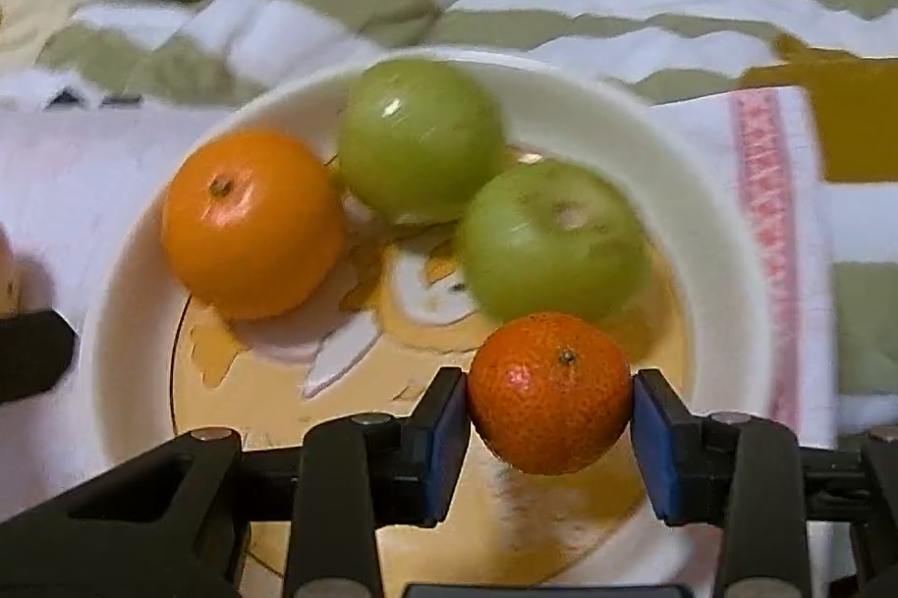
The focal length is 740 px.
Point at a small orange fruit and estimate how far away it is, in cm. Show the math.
Position in the image: (547, 381)
Edges: (549, 313), (549, 474)
Size in pixels = 474 - 313 = 161 px
Actual size: about 3.1 cm
Distance from the camera = focal length * actual size / size in pixels = 740 * 3.1 / 161 = 14.2 cm
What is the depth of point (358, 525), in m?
0.07
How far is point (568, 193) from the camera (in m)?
0.19
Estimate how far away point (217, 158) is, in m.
0.20
